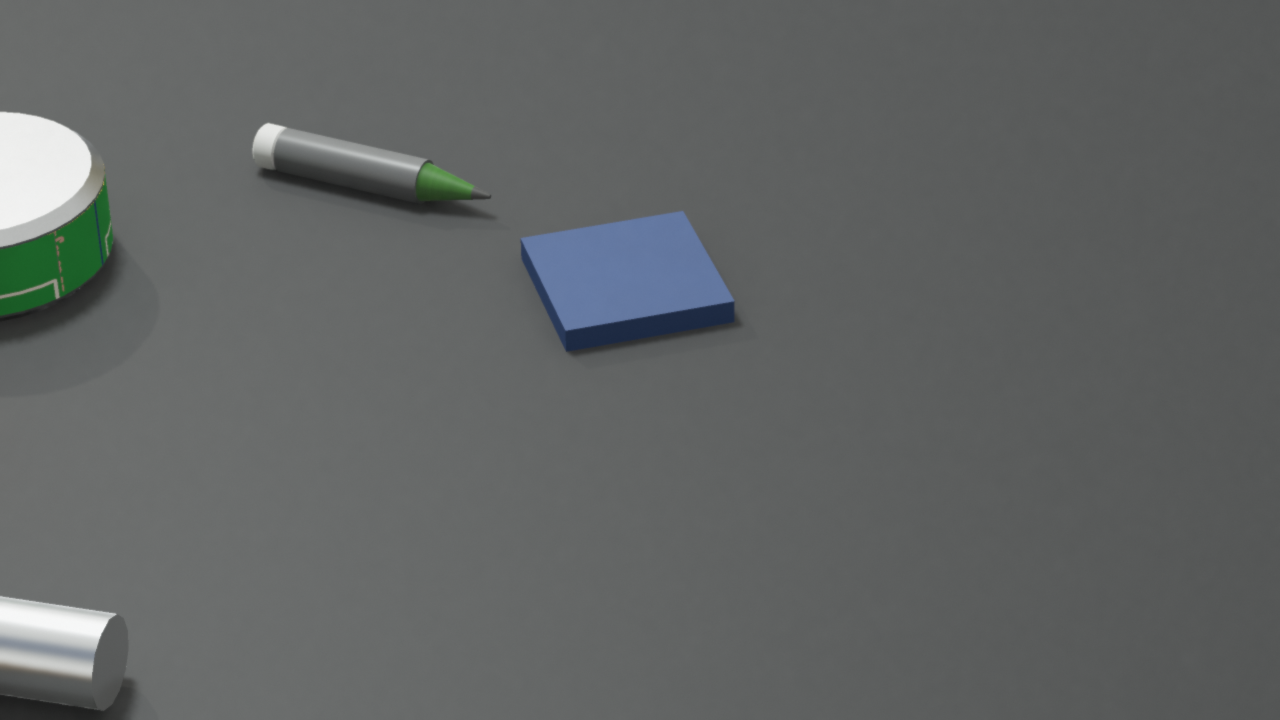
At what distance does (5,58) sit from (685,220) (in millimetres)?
284

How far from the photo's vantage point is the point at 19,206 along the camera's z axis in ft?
3.31

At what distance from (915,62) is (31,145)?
1.078 ft

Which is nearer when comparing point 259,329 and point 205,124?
point 259,329

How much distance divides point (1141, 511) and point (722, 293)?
16.3cm

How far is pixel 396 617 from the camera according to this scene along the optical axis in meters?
0.89

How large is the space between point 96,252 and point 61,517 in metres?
0.13

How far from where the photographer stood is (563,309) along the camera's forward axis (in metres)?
1.00

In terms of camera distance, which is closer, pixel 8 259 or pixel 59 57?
pixel 8 259

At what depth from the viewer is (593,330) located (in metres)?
1.00

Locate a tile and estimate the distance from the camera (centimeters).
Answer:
(626,281), 101.8 centimeters

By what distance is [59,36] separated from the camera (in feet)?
3.85

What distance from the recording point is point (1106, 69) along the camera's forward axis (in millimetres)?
1145

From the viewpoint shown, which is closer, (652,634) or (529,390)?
(652,634)

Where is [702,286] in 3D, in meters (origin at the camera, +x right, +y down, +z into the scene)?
(0.021, -0.024, 1.015)

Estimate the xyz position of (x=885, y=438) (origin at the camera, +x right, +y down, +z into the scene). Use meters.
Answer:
(0.076, 0.024, 0.960)

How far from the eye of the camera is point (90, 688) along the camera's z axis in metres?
0.85

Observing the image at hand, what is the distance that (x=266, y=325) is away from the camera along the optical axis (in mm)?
1014
